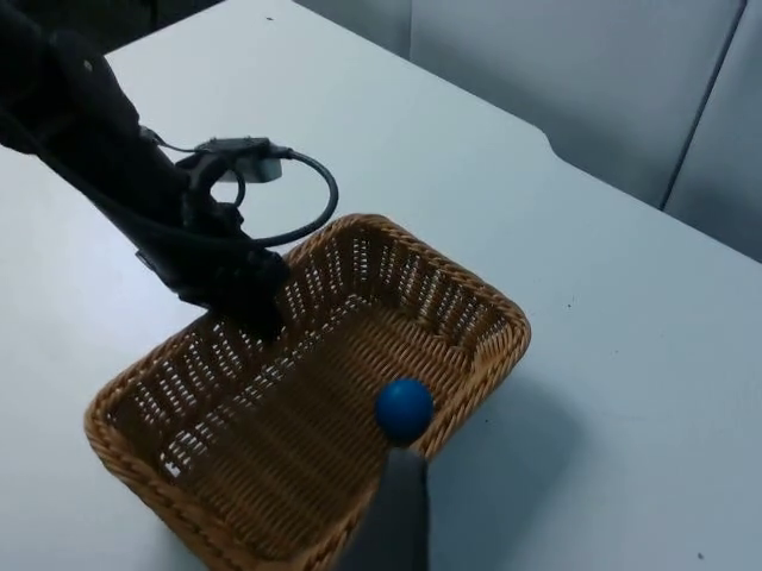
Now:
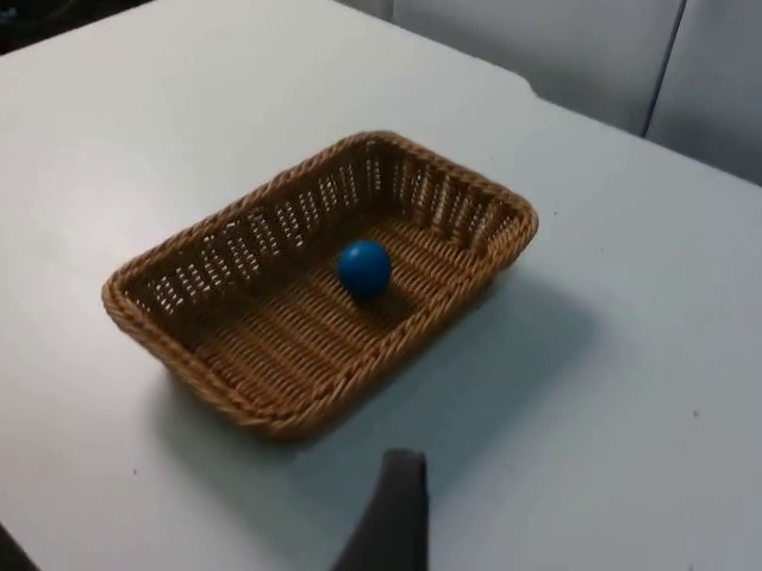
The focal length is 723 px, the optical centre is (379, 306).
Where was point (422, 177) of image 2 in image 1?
[410, 267]
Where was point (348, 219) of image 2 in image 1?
[336, 305]
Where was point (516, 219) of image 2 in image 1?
[507, 325]
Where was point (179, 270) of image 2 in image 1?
[163, 382]
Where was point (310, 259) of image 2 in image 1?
[297, 355]
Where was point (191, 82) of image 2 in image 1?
[177, 129]
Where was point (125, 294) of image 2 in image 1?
[109, 420]
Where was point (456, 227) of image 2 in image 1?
[445, 321]
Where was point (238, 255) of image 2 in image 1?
[223, 358]
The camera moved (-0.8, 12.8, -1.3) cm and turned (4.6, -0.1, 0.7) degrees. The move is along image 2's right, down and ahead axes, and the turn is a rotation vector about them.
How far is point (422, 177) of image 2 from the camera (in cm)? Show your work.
In image 1: (410, 267)
Lens distortion: small
Without the rotation = (410, 267) rotated by (-4.6, 0.1, -0.7) degrees = (411, 325)
Parallax in y = 325 − 177 = 148 px
Pixels from centre = 325 − 306 = 19 px
Depth = (focal length × move down − pixels from centre × move ahead) / parallax = (723 × 12.8 − 19 × (-1.3)) / 148 = (9254.4 − (-24.7)) / 148 = 9279.1 / 148 = 62.7 cm
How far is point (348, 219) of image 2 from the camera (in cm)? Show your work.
In image 1: (336, 305)
Lens distortion: small
Without the rotation = (336, 305) rotated by (-4.6, 0.1, -0.7) degrees = (337, 364)
Parallax in y = 364 − 219 = 145 px
Pixels from centre = 364 − 306 = 58 px
Depth = (focal length × move down − pixels from centre × move ahead) / parallax = (723 × 12.8 − 58 × (-1.3)) / 145 = (9254.4 − (-75.4)) / 145 = 9329.8 / 145 = 64.3 cm
